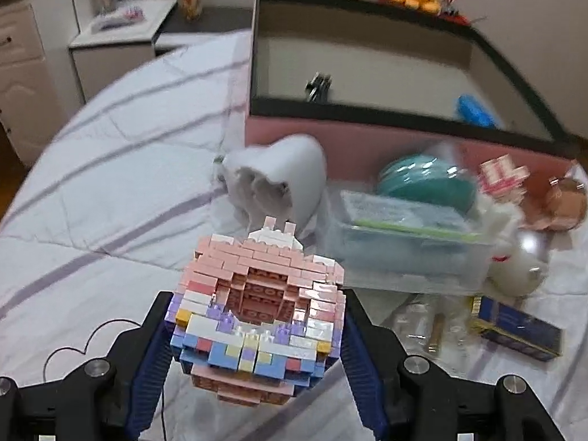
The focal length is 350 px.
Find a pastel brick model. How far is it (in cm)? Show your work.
Position in the image: (255, 310)
Edge pixels: (180, 280), (339, 345)
Apparent span = √((339 - 180)² + (345 - 280)²) = 172 px
True span ≈ 5.0 cm
Depth = focal length × true span / apparent span = 350 × 5.0 / 172 = 10.2 cm
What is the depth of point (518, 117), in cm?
27.5
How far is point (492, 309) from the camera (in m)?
0.161
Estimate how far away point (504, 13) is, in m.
1.084
